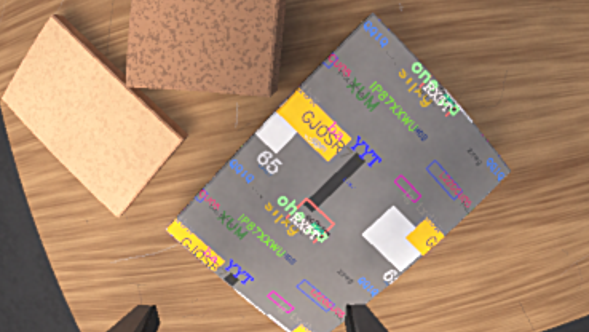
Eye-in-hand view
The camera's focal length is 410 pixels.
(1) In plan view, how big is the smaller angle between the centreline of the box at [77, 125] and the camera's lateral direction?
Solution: Approx. 44 deg.
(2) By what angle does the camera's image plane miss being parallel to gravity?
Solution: Approx. 76 deg.
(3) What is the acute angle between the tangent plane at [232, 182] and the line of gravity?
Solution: Approx. 90 deg.
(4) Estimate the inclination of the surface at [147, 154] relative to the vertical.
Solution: Approx. 90 deg.
